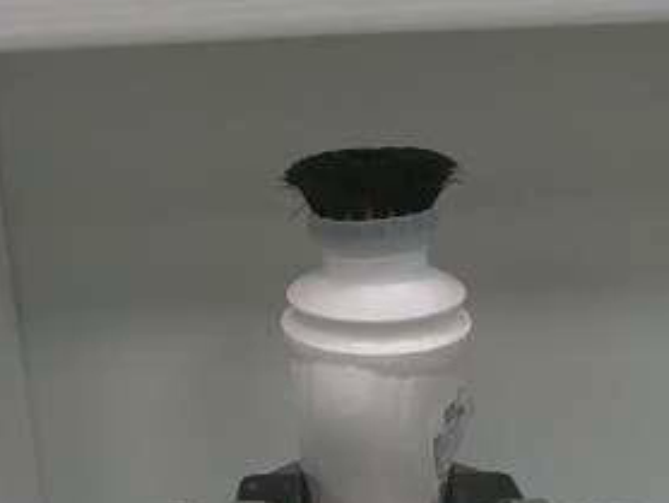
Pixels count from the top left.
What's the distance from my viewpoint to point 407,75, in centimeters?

That's 24.7 centimeters.

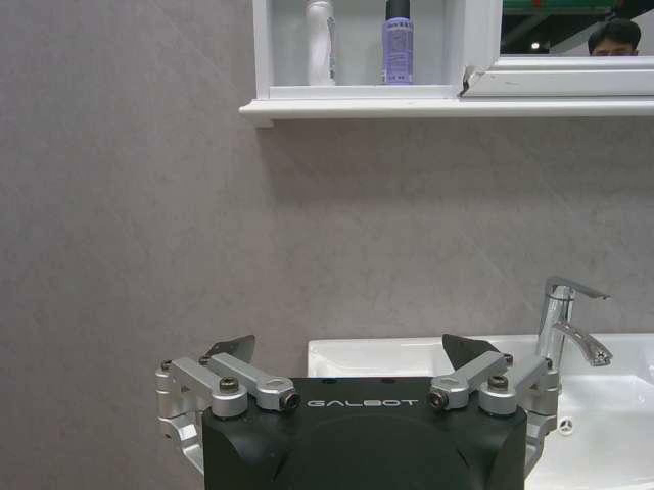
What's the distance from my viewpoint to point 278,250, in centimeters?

That's 69.1 centimeters.

